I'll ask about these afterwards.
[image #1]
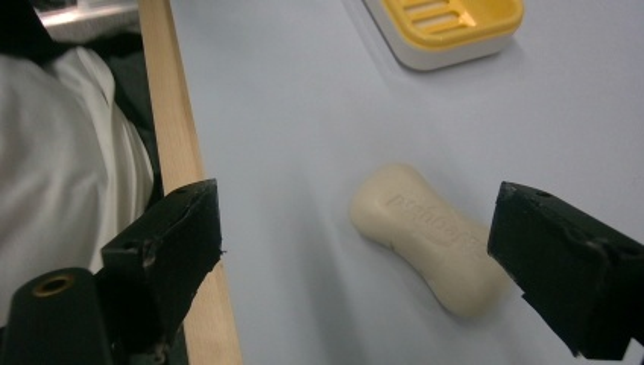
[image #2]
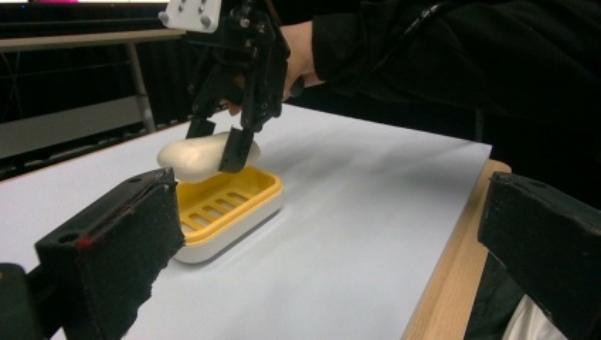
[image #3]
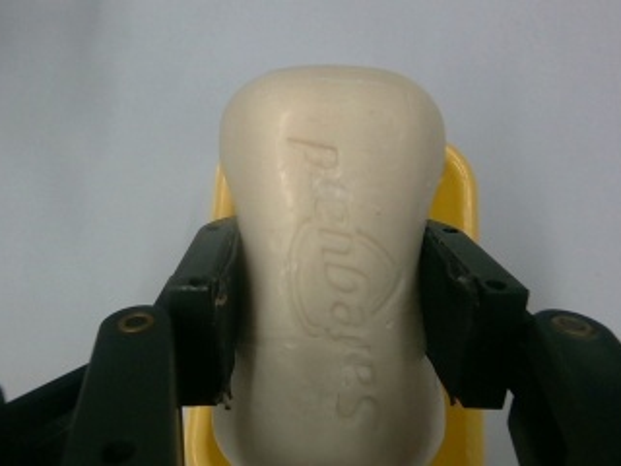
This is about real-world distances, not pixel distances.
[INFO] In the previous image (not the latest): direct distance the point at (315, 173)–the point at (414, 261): 19 centimeters
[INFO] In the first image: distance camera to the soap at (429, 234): 17 centimeters
